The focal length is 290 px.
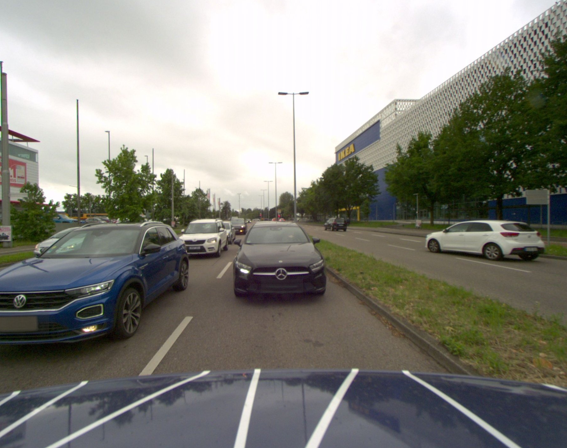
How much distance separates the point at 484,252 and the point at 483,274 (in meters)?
3.01

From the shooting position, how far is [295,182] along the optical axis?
24.8 metres

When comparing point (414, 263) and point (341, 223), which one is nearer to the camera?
point (414, 263)

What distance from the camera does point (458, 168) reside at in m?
31.9

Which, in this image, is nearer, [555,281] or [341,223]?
[555,281]

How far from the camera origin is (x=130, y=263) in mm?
4123

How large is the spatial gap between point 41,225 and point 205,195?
56544 mm

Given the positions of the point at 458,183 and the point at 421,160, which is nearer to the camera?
the point at 458,183

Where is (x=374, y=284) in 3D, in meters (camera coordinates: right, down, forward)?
(1.87, 1.28, 6.28)

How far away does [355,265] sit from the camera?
924 centimetres

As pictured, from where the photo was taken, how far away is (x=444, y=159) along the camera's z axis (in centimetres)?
3303

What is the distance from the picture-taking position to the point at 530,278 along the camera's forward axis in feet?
27.0

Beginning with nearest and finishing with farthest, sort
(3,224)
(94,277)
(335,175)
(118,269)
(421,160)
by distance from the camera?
(94,277) < (118,269) < (3,224) < (421,160) < (335,175)

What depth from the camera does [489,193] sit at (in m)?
31.2

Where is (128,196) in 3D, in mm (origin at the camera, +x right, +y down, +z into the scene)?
(-17799, -3071, 31243)

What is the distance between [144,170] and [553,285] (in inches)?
1385

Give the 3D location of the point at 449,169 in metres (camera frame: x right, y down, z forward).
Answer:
(19.10, -6.35, 35.80)

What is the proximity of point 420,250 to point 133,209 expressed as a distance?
29214 millimetres

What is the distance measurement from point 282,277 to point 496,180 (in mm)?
43152

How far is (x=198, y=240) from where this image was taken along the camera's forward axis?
11216mm

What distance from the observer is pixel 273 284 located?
487 centimetres

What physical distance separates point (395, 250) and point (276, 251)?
35.1 feet

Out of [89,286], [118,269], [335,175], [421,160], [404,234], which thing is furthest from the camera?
[335,175]
